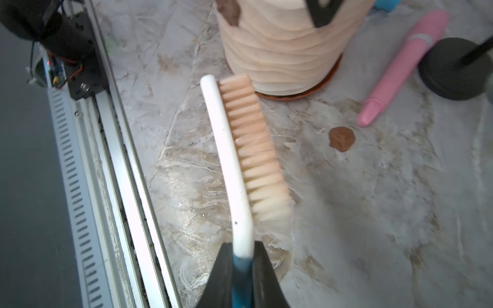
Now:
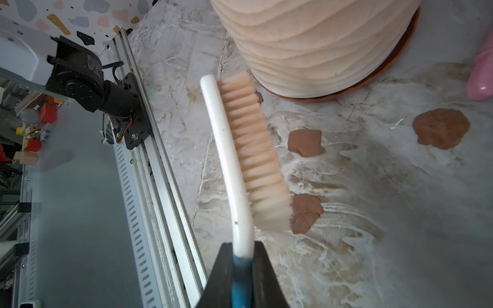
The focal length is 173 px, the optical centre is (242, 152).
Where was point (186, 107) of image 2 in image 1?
[155, 73]
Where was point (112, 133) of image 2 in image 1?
[46, 75]
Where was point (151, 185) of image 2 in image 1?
[101, 143]
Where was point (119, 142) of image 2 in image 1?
[57, 87]
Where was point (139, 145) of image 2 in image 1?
[89, 98]
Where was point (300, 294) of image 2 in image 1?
hidden
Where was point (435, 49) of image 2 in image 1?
[348, 89]
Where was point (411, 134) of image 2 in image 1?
[327, 139]
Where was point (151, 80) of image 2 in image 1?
[112, 31]
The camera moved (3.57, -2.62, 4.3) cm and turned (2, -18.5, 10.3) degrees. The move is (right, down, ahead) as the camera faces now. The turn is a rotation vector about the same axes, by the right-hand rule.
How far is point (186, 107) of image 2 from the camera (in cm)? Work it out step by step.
In image 1: (155, 73)
Lens distortion: small, but non-square pixels can throw off triangulation
Estimated depth ≈ 34.9 cm
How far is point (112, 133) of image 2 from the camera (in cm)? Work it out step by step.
In image 1: (46, 75)
Lens distortion: small, but non-square pixels can throw off triangulation
Estimated depth ≈ 41.9 cm
